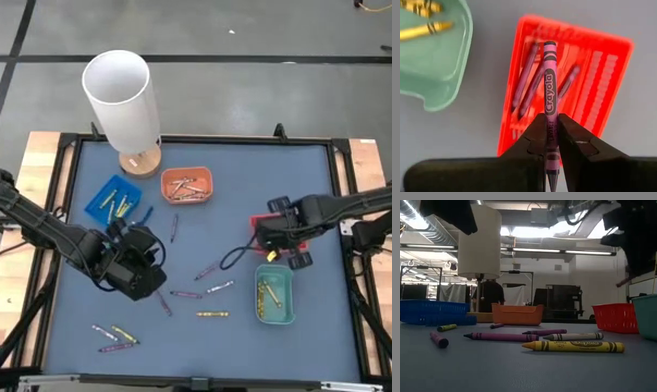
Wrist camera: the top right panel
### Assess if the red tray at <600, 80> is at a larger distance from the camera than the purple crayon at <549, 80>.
Yes.

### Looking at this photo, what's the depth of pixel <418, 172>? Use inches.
The camera is 1.4 in from pixel <418, 172>.

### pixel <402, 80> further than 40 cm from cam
No.

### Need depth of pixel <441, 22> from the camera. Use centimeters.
Depth: 17.6 cm.

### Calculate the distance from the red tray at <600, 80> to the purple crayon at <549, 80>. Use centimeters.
I'd say 12.2 cm.

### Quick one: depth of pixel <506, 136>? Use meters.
Maybe 0.207 m.

